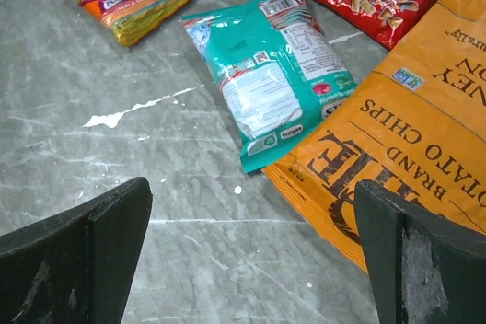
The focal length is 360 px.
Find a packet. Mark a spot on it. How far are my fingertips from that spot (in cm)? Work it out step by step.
Where the fingertips would meet: at (258, 182), depth ~ 14.9 cm
Packet: at (280, 77), depth ~ 32.7 cm
Ahead = object depth - fingertip depth = 32.7 - 14.9 = 17.8 cm
Right of the fingertips ~ 1.6 cm
Down from the fingertips ~ -7.5 cm
Straight-line distance = sqrt(ahead**2 + right**2 + down**2) = sqrt(17.8**2 + 1.6**2 + (-7.5)**2) = 19.4 cm
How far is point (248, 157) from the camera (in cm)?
32.0
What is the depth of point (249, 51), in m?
0.341
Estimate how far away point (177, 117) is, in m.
0.353
